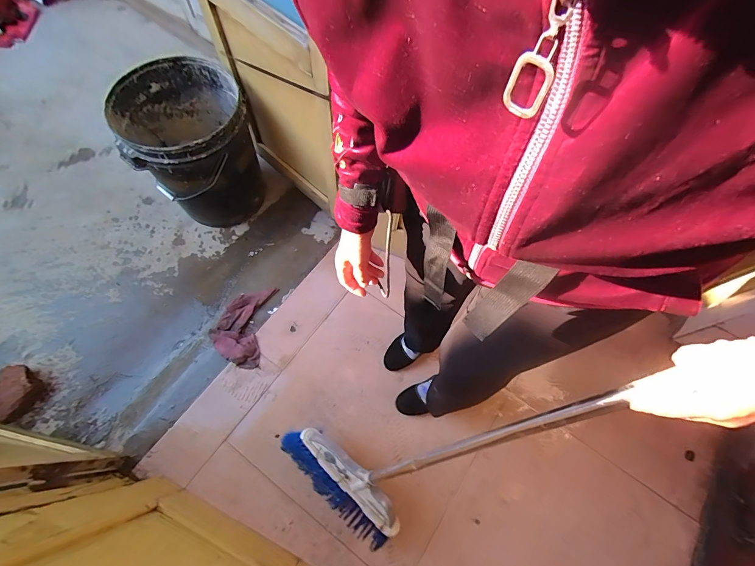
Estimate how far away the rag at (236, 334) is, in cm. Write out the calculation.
Opposite edges: (266, 289), (246, 369)
Real span ≈ 26.8 cm
Span in pixels = √((266 - 246)² + (369 - 289)²) = 82 px
Focal length ≈ 350 px
Depth = focal length × real span / span in pixels = 350 × 26.8 / 82 = 114.4 cm
